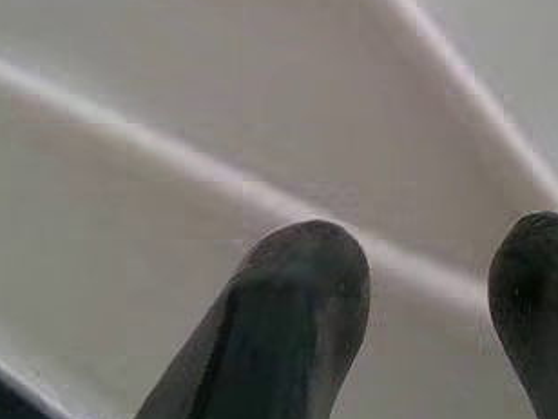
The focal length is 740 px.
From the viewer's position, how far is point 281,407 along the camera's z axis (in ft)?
0.202

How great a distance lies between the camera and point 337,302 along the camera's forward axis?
79mm

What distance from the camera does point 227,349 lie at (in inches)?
2.66

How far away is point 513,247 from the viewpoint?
0.091 m

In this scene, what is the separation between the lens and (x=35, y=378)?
19.5cm

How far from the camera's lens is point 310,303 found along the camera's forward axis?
72mm

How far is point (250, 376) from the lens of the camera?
6.4cm

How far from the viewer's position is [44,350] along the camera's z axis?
196mm
